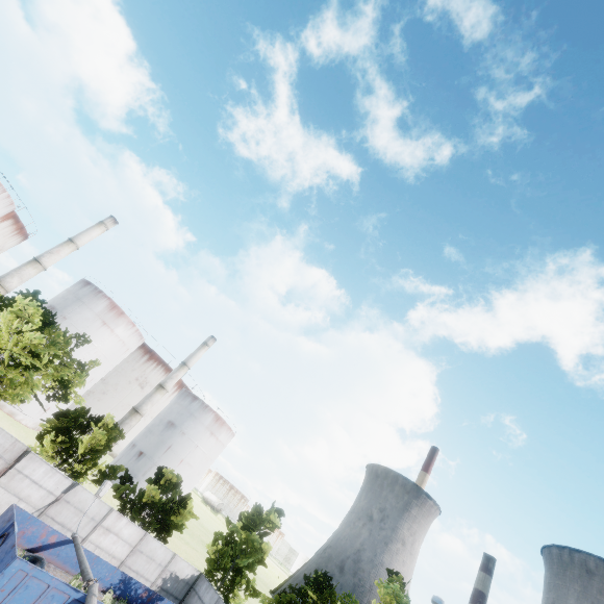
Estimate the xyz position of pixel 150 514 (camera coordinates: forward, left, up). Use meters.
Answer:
(23.77, 10.82, -15.28)

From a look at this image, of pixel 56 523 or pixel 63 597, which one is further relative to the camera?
pixel 56 523

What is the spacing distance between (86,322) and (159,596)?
36.0 metres

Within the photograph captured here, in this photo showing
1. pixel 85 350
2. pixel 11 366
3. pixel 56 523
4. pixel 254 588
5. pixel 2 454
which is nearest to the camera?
pixel 2 454

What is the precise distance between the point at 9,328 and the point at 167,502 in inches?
672

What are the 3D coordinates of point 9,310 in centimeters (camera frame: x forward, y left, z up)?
(1842, 1615, -52)

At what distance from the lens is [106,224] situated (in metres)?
48.0

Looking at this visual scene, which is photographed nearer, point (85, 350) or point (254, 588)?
point (254, 588)

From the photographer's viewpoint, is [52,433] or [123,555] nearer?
[52,433]

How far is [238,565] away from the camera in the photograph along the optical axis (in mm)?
26798

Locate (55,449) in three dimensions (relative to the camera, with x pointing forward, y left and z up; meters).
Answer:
(19.20, 14.21, -8.55)

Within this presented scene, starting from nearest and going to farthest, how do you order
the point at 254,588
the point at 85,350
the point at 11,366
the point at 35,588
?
the point at 35,588
the point at 11,366
the point at 254,588
the point at 85,350

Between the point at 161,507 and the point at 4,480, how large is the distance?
39.0 ft

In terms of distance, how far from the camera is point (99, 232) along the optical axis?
4753cm

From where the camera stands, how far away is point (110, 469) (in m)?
22.2

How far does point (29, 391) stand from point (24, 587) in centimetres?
1187

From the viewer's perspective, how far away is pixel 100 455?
1983 centimetres

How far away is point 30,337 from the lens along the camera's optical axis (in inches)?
747

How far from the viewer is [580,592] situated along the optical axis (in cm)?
6521

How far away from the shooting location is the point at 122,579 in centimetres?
1787

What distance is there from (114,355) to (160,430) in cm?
1534

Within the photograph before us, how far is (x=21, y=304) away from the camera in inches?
760

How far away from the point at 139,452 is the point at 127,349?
16.8 m
